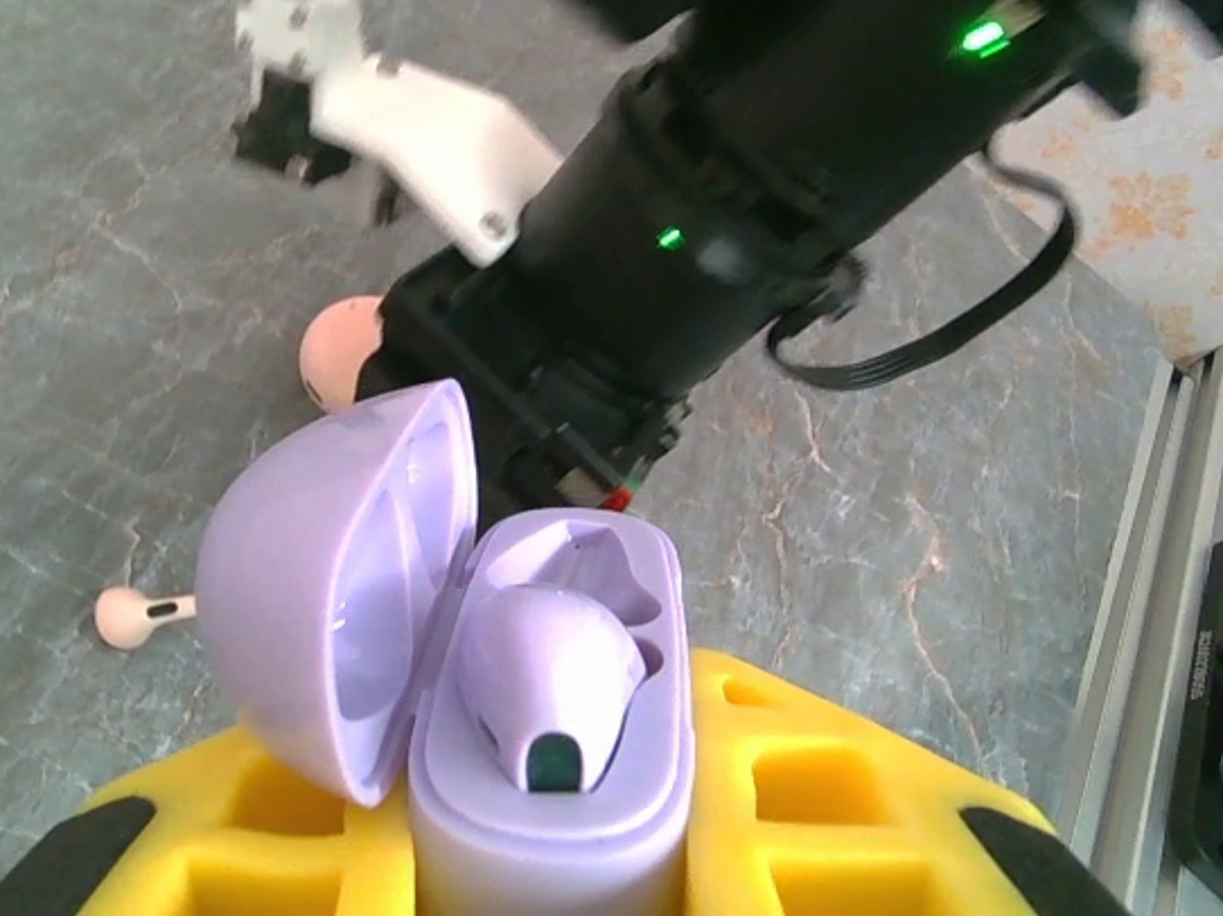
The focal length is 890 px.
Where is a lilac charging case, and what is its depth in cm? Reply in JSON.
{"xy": [341, 560], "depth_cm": 5.8}
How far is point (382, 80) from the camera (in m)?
0.210
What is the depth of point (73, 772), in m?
0.211
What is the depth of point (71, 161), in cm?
31.3
